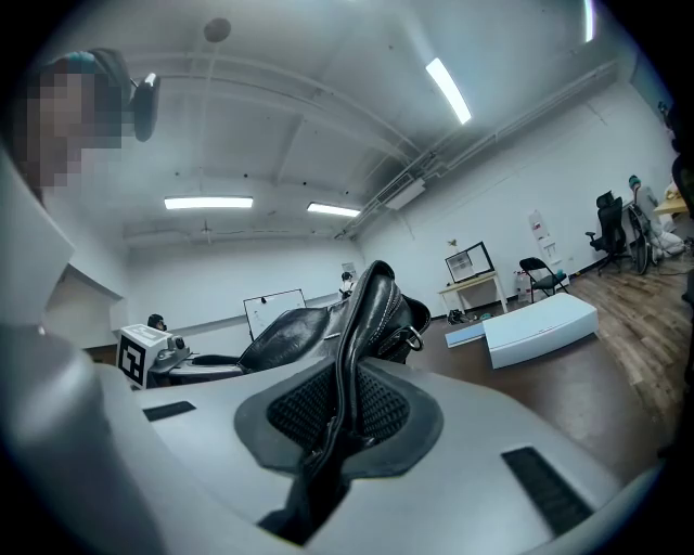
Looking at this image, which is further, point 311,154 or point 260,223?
point 260,223

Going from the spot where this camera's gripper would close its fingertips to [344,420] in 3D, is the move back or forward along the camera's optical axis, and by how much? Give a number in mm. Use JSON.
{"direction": "back", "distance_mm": 21}

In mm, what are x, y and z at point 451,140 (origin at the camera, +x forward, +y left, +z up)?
(2306, -2048, 2618)

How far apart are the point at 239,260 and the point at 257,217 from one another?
101.1 cm

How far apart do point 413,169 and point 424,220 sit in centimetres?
122.3

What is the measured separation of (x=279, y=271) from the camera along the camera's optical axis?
11.717 ft

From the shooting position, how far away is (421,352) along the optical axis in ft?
2.170

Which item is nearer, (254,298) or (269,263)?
(254,298)

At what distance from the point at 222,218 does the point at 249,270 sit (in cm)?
121.9

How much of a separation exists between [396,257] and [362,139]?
295.8 centimetres

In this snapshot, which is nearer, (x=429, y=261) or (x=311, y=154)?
(x=311, y=154)

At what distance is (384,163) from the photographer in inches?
120.63

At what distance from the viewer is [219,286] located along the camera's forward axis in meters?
2.736

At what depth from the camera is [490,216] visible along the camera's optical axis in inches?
98.66

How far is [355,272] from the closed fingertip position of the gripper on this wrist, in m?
4.784

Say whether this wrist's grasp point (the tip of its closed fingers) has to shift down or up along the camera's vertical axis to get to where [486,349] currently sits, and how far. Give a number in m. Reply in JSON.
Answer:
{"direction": "down", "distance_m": 0.207}

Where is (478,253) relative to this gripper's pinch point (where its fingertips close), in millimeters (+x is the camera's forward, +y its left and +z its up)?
(2025, -2073, 395)

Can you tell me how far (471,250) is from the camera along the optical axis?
2.275 metres

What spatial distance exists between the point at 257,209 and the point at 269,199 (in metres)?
0.341

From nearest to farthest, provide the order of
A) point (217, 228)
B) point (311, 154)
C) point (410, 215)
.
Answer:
point (311, 154) → point (217, 228) → point (410, 215)

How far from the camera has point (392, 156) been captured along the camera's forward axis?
2947mm

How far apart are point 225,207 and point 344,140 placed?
249.7 centimetres

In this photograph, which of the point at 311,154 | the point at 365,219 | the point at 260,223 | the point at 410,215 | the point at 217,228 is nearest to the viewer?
the point at 311,154

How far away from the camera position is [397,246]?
4294 millimetres

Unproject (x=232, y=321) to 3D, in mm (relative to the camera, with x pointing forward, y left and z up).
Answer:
(2669, 2141, -877)

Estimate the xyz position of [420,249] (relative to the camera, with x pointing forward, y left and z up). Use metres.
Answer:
(3.832, -1.838, 0.626)

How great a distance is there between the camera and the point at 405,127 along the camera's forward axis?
232.4 cm
